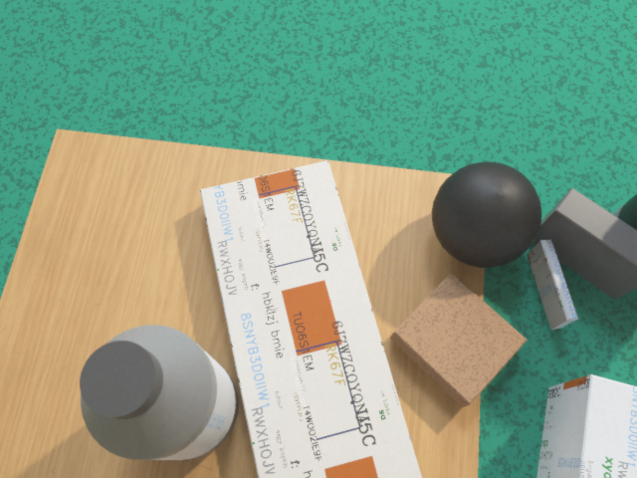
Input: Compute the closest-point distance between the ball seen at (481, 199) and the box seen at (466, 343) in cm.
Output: 1 cm
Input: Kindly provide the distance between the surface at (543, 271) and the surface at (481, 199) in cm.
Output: 7 cm
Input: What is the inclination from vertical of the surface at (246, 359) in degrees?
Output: 90°
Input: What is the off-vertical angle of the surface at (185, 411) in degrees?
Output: 33°
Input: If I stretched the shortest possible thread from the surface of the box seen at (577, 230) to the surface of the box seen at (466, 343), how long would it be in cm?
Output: 6 cm
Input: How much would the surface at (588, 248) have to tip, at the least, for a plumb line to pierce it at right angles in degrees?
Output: 90°
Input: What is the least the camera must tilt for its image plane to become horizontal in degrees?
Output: 21°
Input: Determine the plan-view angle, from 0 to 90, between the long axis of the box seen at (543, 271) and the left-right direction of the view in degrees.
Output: 80°
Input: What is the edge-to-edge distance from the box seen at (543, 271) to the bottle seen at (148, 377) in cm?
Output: 20 cm
